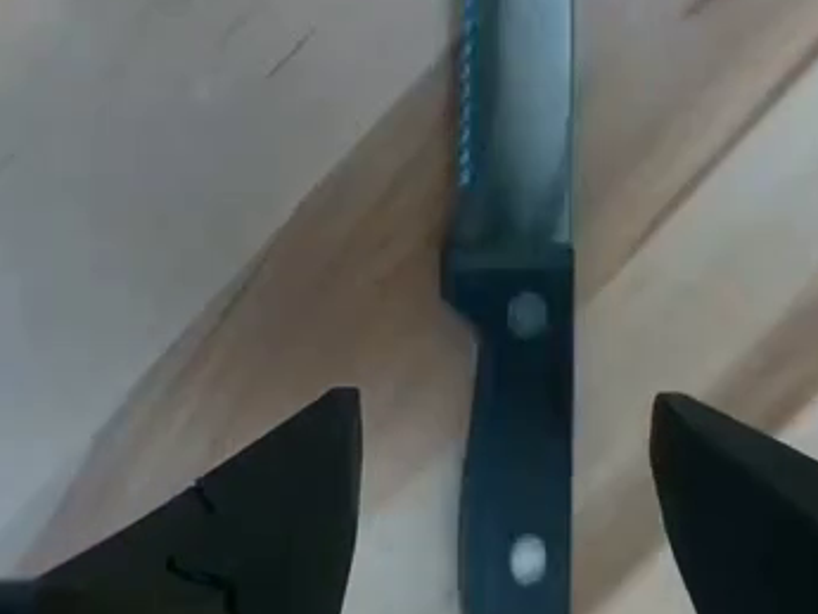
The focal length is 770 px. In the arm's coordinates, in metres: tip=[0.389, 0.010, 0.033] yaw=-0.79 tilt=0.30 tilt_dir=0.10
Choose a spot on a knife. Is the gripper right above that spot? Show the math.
Knife: at (508, 259)
Spot straight below the gripper: (484, 414)
Error right in the picture ~ 0.003 m
Error up in the picture ~ 0.025 m
Picture right, in the arm's axes = (cos(yaw), sin(yaw)) = (cos(-0.79), sin(-0.79)) = (0.704, -0.710)
Picture up, in the arm's axes = (-sin(yaw), cos(yaw)) = (0.710, 0.704)
Move = error right * picture right + error up * picture up = 0.003 * (0.704, -0.710) + 0.025 * (0.710, 0.704) = (0.020, 0.015) m
Target = tip + move = (0.389, 0.010) + (0.020, 0.015) = (0.409, 0.025) m
Distance to move = sqrt(0.020**2 + 0.015**2) = 0.025 m
Lined up (within 0.02 m)? 0.025 >= 0.02, so no
